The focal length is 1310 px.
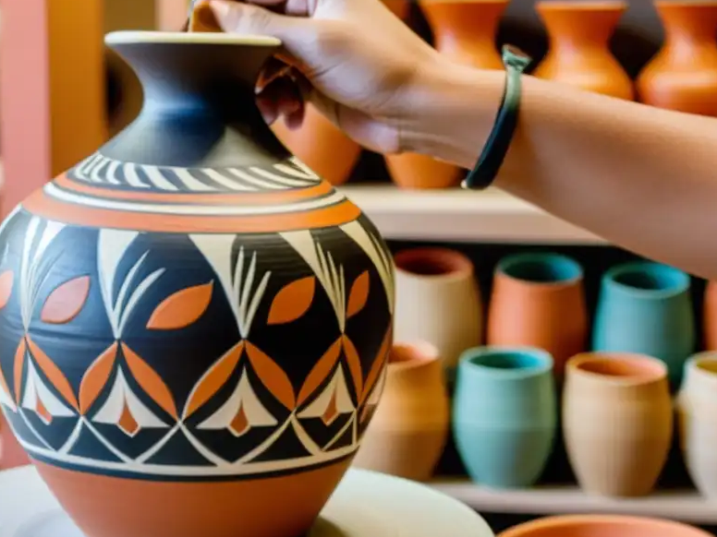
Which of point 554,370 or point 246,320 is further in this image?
point 554,370

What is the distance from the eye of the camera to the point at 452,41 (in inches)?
69.2

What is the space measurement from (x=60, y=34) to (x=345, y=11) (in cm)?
81

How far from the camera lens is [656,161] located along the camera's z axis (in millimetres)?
1011

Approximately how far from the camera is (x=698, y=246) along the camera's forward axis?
1032 mm

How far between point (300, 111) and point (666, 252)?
32 cm

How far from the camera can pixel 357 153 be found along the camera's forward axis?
1.80 m

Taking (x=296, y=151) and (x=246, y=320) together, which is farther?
(x=296, y=151)

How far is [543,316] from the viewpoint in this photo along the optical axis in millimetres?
1719

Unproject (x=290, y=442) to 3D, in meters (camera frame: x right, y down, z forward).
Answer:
(-0.04, 0.11, 0.86)

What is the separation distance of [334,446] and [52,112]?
946mm

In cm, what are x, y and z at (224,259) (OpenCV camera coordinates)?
(-8, -1, 82)

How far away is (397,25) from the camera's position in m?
1.01

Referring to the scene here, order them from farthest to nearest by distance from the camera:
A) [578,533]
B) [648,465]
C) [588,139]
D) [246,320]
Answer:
[648,465] > [578,533] > [588,139] > [246,320]

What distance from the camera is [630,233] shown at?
1.04 metres

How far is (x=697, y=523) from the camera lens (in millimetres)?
1844

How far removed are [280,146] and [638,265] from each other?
1022mm

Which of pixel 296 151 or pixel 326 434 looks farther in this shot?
pixel 296 151

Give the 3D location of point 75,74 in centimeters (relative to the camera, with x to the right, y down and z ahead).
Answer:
(-38, -26, 175)

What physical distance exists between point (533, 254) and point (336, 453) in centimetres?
100

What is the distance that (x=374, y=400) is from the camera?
93 cm

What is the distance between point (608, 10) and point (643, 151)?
2.48 feet

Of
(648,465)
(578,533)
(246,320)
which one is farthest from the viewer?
(648,465)
